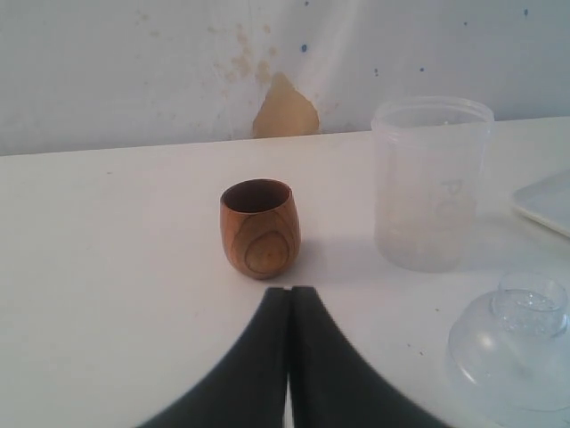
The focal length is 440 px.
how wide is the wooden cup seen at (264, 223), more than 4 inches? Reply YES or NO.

NO

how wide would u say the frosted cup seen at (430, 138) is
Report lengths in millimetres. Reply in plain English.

The span of the frosted cup seen at (430, 138) from edge to edge is 87 millimetres.

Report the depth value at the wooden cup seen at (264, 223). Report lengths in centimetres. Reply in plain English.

In this image, the depth of the wooden cup seen at (264, 223) is roughly 37.7 centimetres.

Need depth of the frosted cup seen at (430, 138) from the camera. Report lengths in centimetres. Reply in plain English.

The distance between the lens and the frosted cup seen at (430, 138) is 35.6 centimetres.

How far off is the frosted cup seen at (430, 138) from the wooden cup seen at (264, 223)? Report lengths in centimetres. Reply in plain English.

The wooden cup seen at (264, 223) and the frosted cup seen at (430, 138) are 15.4 centimetres apart.

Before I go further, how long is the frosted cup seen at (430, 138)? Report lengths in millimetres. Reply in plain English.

The overall length of the frosted cup seen at (430, 138) works out to 166 millimetres.

